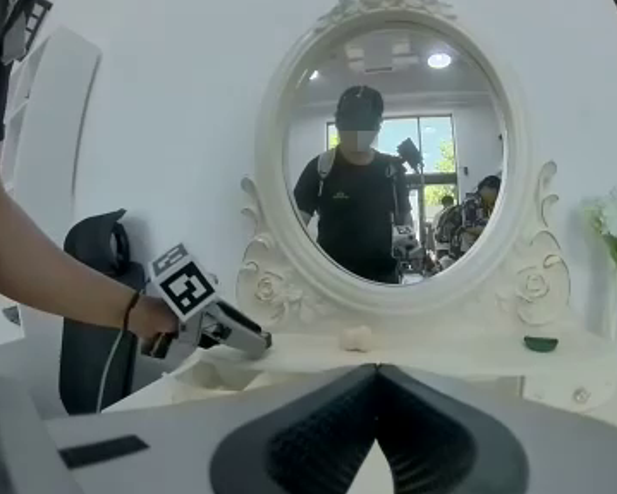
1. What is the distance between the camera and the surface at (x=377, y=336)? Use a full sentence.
The range from the camera to the surface at (x=377, y=336) is 447 millimeters.
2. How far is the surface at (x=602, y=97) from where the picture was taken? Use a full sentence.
The surface at (x=602, y=97) is at a depth of 270 millimeters.
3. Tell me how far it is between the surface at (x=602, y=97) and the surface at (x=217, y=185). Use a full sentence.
The straight-line distance between the surface at (x=602, y=97) and the surface at (x=217, y=185) is 890 millimeters.
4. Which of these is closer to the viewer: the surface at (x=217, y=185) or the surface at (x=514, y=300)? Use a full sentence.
Of the surface at (x=514, y=300) and the surface at (x=217, y=185), the one nearer the lens is the surface at (x=514, y=300).
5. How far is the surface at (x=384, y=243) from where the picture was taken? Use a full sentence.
The camera's distance to the surface at (x=384, y=243) comes out to 479 millimeters.
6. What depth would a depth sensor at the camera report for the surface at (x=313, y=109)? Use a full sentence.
The surface at (x=313, y=109) lies at roughly 519 millimeters from the camera.
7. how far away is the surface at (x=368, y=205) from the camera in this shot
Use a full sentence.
The surface at (x=368, y=205) appears at a camera distance of 486 millimeters.
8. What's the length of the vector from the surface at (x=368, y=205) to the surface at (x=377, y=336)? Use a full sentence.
As the crow flies, the surface at (x=368, y=205) to the surface at (x=377, y=336) is 248 millimeters.
